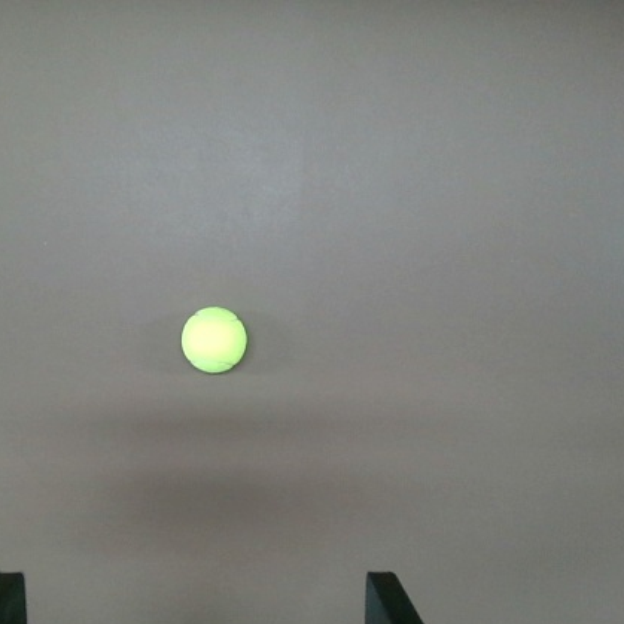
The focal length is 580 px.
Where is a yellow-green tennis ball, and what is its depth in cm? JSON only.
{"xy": [215, 334], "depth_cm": 56.7}
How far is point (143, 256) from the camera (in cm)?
60.7
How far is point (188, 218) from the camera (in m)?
0.599
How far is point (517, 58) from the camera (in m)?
0.563
